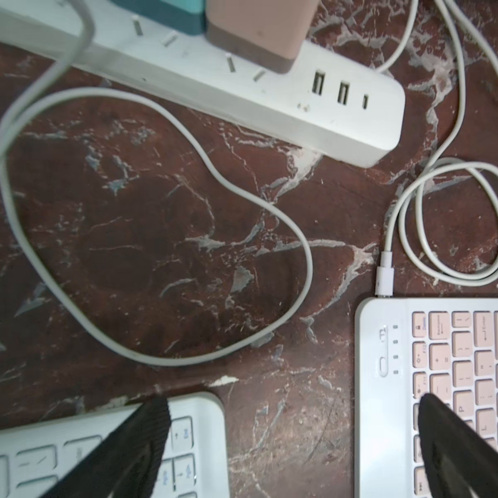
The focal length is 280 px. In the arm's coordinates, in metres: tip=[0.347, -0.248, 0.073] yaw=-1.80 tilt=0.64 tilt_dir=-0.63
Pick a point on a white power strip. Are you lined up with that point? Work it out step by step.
White power strip: at (331, 106)
Where the gripper would land, going straight down: (261, 361)
Offset right in the image ~ 0.030 m
Offset up in the image ~ 0.123 m
Image right, in the arm's axes = (cos(yaw), sin(yaw)) = (cos(-1.80), sin(-1.80)) = (-0.227, -0.974)
Image up, in the arm's axes = (-sin(yaw), cos(yaw)) = (0.974, -0.227)
Move = offset right * image right + offset up * image up = 0.030 * (-0.227, -0.974) + 0.123 * (0.974, -0.227) = (0.113, -0.057) m
New position = tip + move = (0.347, -0.248) + (0.113, -0.057) = (0.460, -0.305) m
Distance to move = sqrt(0.113**2 + (-0.057)**2) = 0.127 m
Lined up (within 0.02 m)? 0.127 >= 0.02, so no
